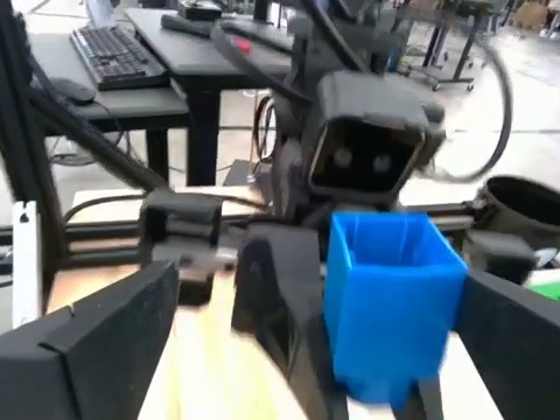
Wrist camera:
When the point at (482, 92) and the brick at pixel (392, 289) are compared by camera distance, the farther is the point at (482, 92).
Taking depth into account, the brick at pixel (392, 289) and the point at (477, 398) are 41.0 cm apart.
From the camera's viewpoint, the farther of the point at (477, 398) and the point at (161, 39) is the point at (161, 39).
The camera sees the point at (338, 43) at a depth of 20.3 cm.
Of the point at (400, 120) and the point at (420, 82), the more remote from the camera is the point at (420, 82).
